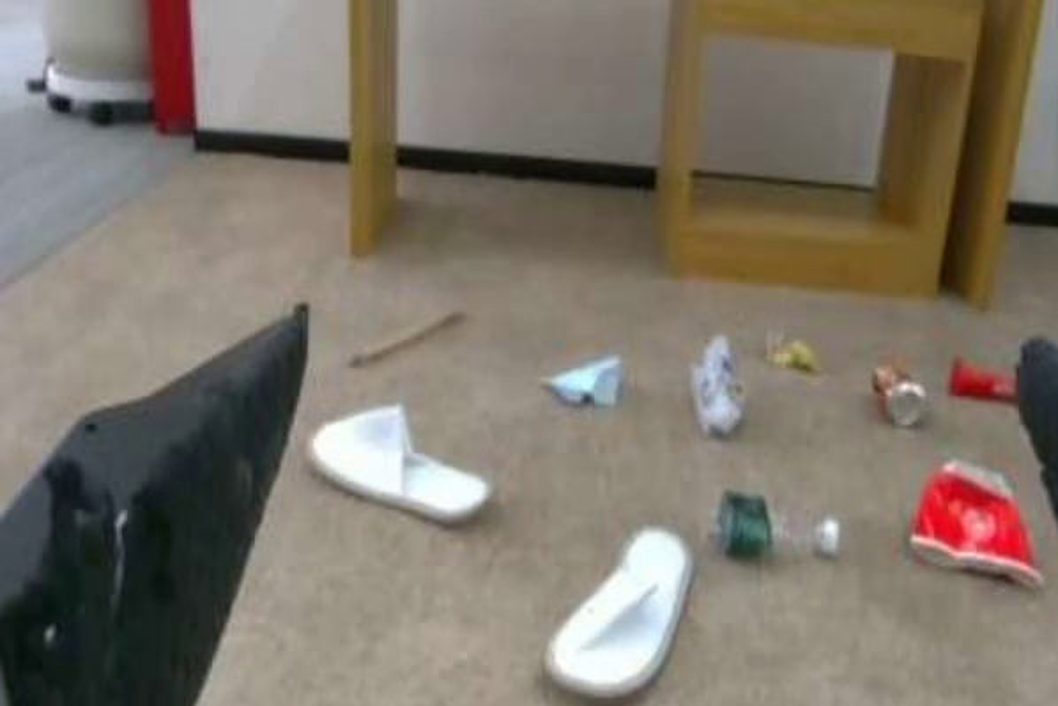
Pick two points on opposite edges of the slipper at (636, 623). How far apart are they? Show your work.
Physical size: about 9.2 cm
Opposite edges: (595, 591), (669, 649)
Size in pixels = sqrt((669 - 595)^2 + (649 - 591)^2) = 94 px
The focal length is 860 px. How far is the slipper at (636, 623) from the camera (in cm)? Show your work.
Distance = focal length * physical size / size in pixels = 860 * 9.2 / 94 = 84.2 cm
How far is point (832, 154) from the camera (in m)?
2.26
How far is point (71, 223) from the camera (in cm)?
168.5
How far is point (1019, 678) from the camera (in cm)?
88.1
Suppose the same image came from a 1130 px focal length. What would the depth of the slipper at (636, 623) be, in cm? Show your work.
Distance = focal length * physical size / size in pixels = 1130 * 9.2 / 94 = 110.6 cm
